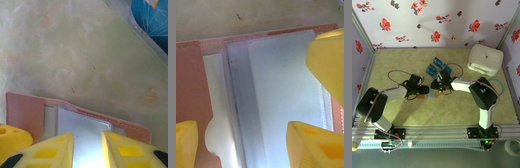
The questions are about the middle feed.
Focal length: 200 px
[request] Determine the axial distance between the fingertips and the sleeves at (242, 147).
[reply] 1.1 cm
